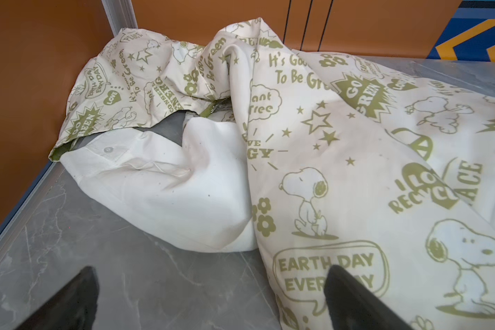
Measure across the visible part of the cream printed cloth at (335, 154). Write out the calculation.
Actual size ≈ 25.7 cm
Edge pixels: (280, 321), (367, 60)
Size in the image = √((367 − 280)² + (321 − 60)²) = 275 px
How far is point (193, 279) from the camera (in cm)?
22.0
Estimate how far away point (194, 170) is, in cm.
23.8
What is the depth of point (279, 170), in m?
0.207
